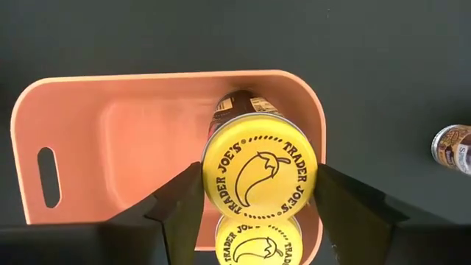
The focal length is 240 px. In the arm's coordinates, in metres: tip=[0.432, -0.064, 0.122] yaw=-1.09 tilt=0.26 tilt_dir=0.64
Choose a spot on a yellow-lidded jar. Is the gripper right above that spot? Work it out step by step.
Yellow-lidded jar: at (259, 169)
Spot straight below the gripper: (259, 173)
Gap right in the image ~ -0.001 m
Gap up in the image ~ 0.006 m
Image right, in the arm's axes = (cos(yaw), sin(yaw)) = (cos(-1.09), sin(-1.09)) = (0.462, -0.887)
Image up, in the arm's axes = (-sin(yaw), cos(yaw)) = (0.887, 0.462)
Move = gap right * image right + gap up * image up = -0.001 * (0.462, -0.887) + 0.006 * (0.887, 0.462) = (0.005, 0.004) m
Target = tip + move = (0.432, -0.064) + (0.005, 0.004) = (0.437, -0.060) m
Distance to move = sqrt(0.005**2 + 0.004**2) = 0.006 m
Lined up (within 0.02 m)? 0.006 < 0.02, so yes
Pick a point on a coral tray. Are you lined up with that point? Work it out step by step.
Coral tray: at (110, 140)
Spot straight below the gripper: (259, 173)
Gap right in the image ~ -0.140 m
Gap up in the image ~ -0.001 m
Image right, in the arm's axes = (cos(yaw), sin(yaw)) = (cos(-1.09), sin(-1.09)) = (0.462, -0.887)
Image up, in the arm's axes = (-sin(yaw), cos(yaw)) = (0.887, 0.462)
Move = gap right * image right + gap up * image up = -0.140 * (0.462, -0.887) + (-0.001) * (0.887, 0.462) = (-0.066, 0.124) m
Target = tip + move = (0.432, -0.064) + (-0.066, 0.124) = (0.366, 0.060) m
Distance to move = sqrt((-0.066)**2 + 0.124**2) = 0.140 m
Lined up (within 0.02 m)? 0.140 >= 0.02, so no
